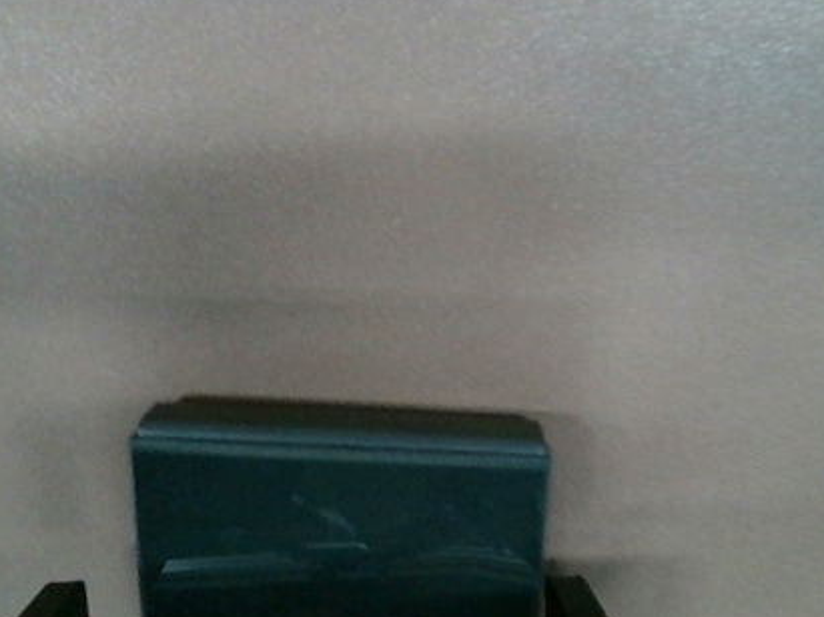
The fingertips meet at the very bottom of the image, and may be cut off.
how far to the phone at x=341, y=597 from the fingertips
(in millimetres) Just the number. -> 37
